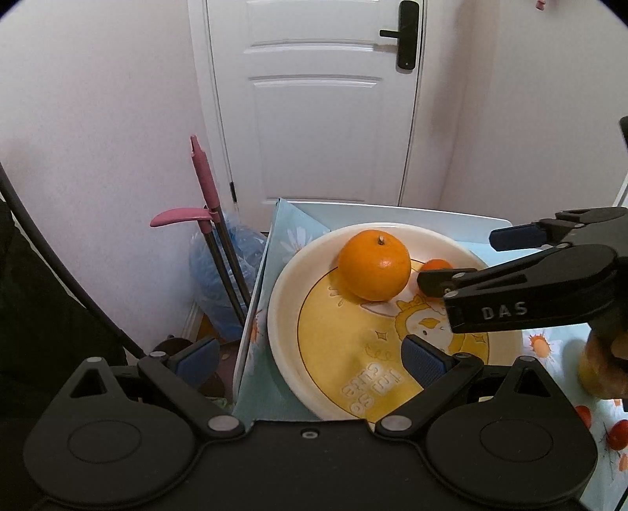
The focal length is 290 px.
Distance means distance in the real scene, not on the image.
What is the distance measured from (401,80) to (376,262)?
3.220 feet

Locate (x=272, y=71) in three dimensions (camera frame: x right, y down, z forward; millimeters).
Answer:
(-141, -732, 878)

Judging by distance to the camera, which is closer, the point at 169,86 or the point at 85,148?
the point at 85,148

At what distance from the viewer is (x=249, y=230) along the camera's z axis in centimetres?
87.2

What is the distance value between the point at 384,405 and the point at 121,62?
2.815 ft

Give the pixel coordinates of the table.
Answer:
(443, 214)

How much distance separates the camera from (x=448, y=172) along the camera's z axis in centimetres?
111.0

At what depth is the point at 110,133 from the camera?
0.52 meters

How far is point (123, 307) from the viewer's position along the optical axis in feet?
2.14

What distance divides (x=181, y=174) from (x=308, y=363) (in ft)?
3.08

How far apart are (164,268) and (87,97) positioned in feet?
1.92

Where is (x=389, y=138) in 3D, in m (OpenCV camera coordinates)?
(0.313, -0.531, 1.044)

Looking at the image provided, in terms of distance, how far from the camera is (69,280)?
27.1 centimetres

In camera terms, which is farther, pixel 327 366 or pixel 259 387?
pixel 327 366

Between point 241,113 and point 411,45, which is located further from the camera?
point 241,113

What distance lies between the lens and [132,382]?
8.1 centimetres

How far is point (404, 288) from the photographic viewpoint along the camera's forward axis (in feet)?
0.84

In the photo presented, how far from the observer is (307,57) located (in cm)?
83.1
